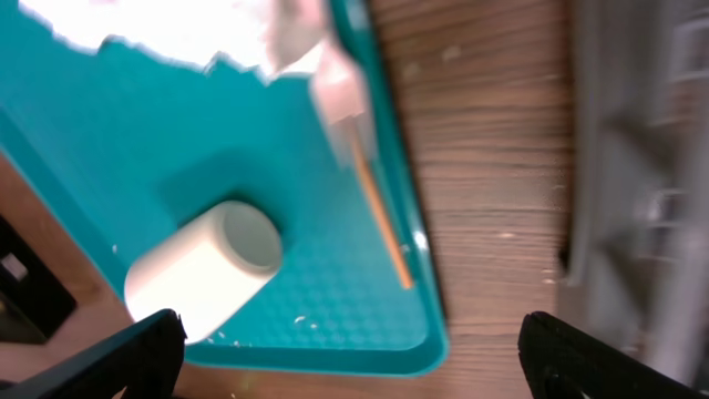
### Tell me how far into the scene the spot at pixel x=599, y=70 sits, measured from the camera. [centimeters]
12.1 centimeters

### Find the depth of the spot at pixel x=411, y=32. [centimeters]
17.2 centimeters

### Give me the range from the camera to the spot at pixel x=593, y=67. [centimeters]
12.4 centimeters

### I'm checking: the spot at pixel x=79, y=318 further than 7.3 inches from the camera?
yes

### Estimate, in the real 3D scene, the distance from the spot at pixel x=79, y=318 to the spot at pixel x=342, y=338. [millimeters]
342 millimeters

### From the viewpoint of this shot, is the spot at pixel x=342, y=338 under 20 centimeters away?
no

